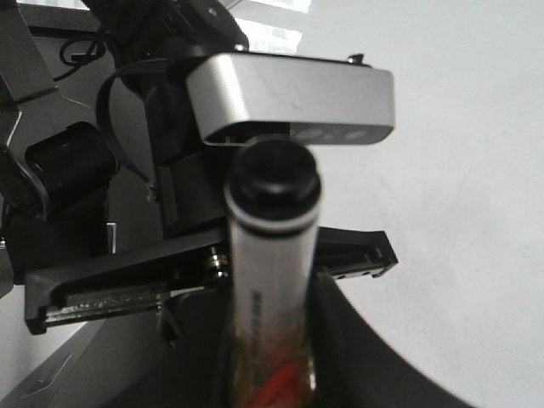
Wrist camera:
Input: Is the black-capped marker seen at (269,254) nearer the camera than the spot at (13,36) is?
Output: yes
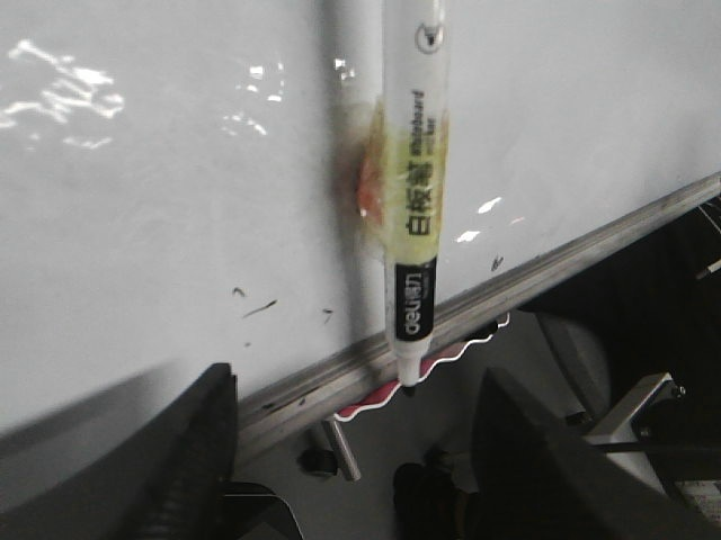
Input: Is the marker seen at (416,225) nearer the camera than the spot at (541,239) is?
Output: yes
